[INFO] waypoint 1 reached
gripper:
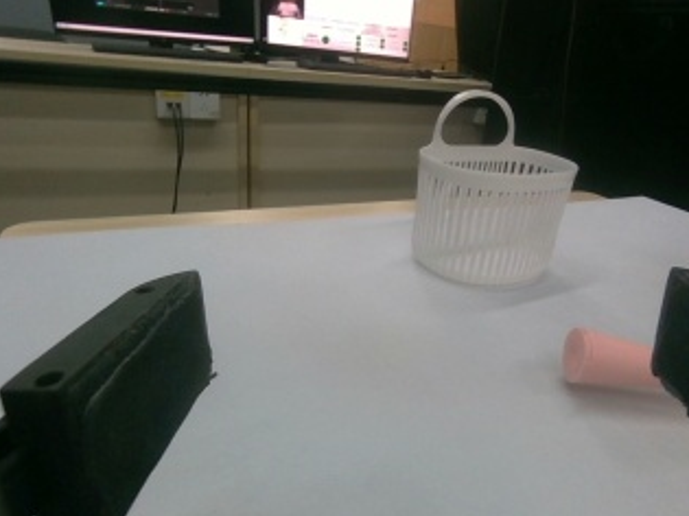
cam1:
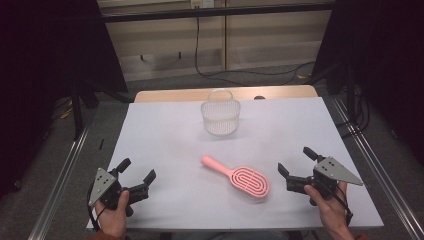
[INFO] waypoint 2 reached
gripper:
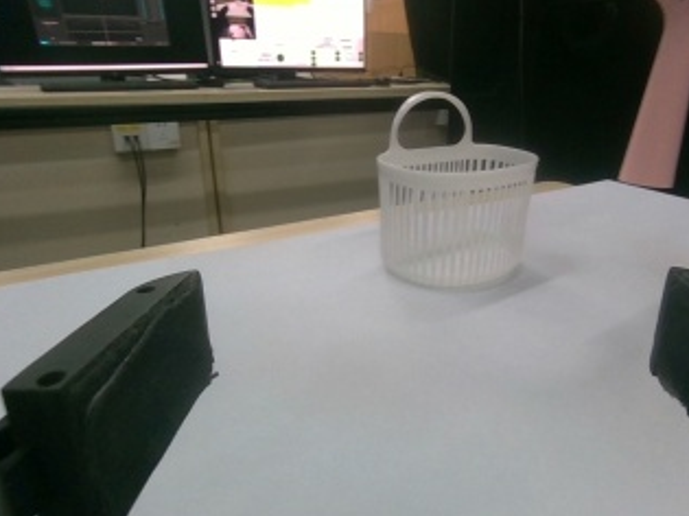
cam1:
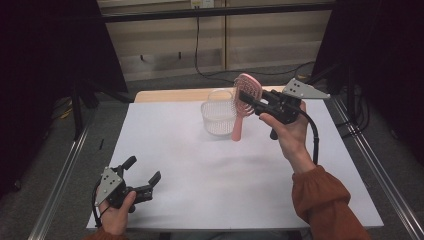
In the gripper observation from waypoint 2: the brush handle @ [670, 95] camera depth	0.26 m.
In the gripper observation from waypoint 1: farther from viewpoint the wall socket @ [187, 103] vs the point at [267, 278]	The wall socket @ [187, 103].
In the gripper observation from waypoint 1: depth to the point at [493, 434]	0.23 m.
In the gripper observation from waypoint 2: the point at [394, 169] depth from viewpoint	0.34 m.
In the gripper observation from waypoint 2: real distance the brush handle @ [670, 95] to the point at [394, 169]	0.18 m.
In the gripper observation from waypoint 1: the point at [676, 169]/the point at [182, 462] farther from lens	The point at [676, 169].
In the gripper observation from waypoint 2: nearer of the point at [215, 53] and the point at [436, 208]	The point at [436, 208].
